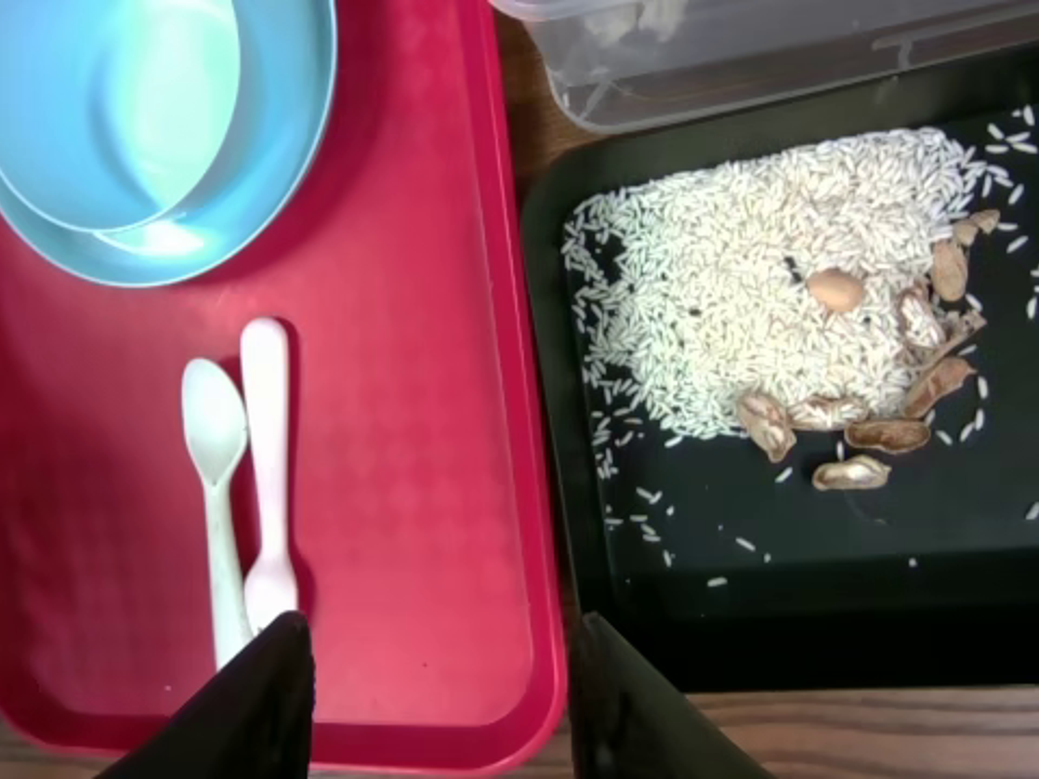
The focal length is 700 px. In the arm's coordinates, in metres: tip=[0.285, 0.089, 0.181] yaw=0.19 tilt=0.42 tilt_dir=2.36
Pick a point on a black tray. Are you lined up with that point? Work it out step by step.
Black tray: at (1005, 609)
Going straight down, the gripper lands at: (553, 447)
Offset right in the picture ≈ 0.155 m
Offset up in the picture ≈ -0.053 m
Picture right, in the arm's axes = (cos(yaw), sin(yaw)) = (cos(0.19), sin(0.19)) = (0.982, 0.189)
Picture up, in the arm's axes = (-sin(yaw), cos(yaw)) = (-0.189, 0.982)
Move = offset right × picture right + offset up × picture up = 0.155 × (0.982, 0.189) + (-0.053) × (-0.189, 0.982) = (0.162, -0.023) m
New position = tip + move = (0.285, 0.089) + (0.162, -0.023) = (0.447, 0.066) m
Distance to move = √(0.162² + (-0.023)²) = 0.164 m
Lined up (within 0.02 m)? 0.164 ≥ 0.02, so no
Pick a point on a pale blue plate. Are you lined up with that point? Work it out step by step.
Pale blue plate: at (150, 256)
Going straight down, the gripper lands at: (553, 447)
Offset right in the picture ≈ -0.181 m
Offset up in the picture ≈ 0.075 m
Picture right, in the arm's axes = (cos(yaw), sin(yaw)) = (cos(0.19), sin(0.19)) = (0.982, 0.189)
Picture up, in the arm's axes = (-sin(yaw), cos(yaw)) = (-0.189, 0.982)
Move = offset right × picture right + offset up × picture up = -0.181 × (0.982, 0.189) + 0.075 × (-0.189, 0.982) = (-0.192, 0.039) m
New position = tip + move = (0.285, 0.089) + (-0.192, 0.039) = (0.093, 0.128) m
Distance to move = √((-0.192)² + 0.039²) = 0.196 m
Lined up (within 0.02 m)? 0.196 ≥ 0.02, so no
